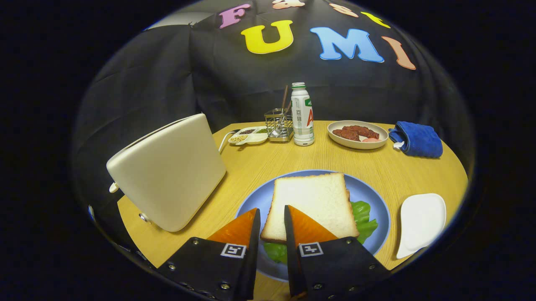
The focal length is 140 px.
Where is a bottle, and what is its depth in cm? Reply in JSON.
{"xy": [302, 115], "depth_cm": 35.0}
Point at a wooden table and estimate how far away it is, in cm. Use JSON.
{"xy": [292, 158], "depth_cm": 34.1}
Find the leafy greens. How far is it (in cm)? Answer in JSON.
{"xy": [363, 219], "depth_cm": 13.0}
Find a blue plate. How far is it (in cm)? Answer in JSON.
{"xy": [379, 200], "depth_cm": 14.2}
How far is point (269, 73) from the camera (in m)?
0.587
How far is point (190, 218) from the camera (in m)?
0.187
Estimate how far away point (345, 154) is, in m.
0.316
